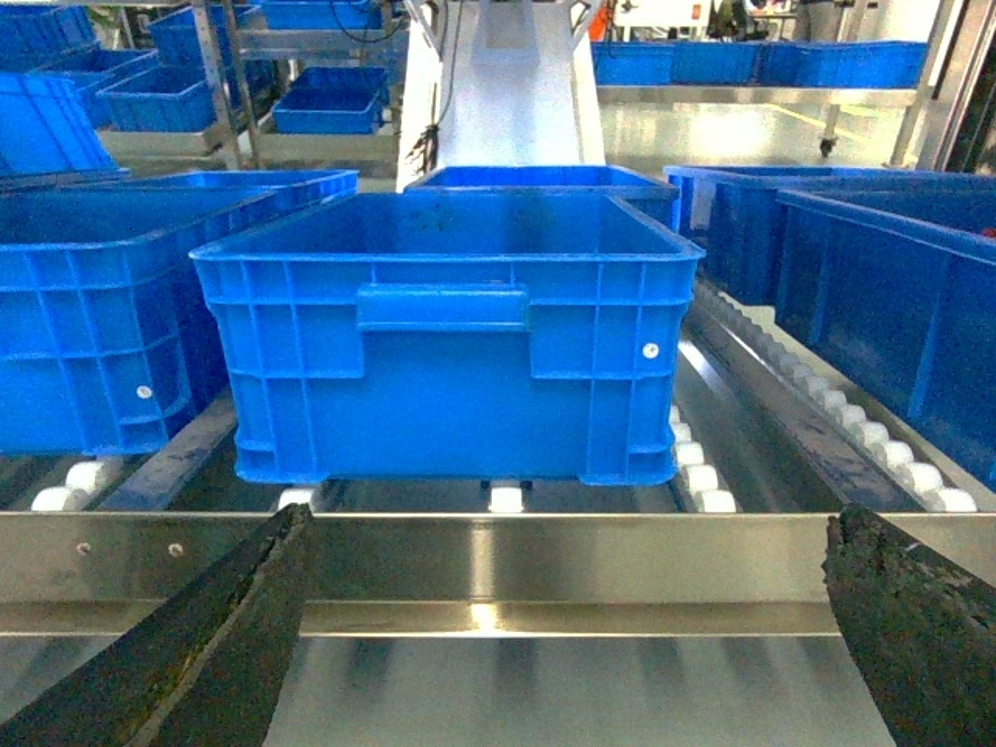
the crate @ (x=416, y=333) sideways distance from gripper (cm; use signs: + is right): -7.2
the handle along-axis offset from the jaw tips (cm): 26.9
side offset from the jaws to the handle (cm; positive means right): -8.3
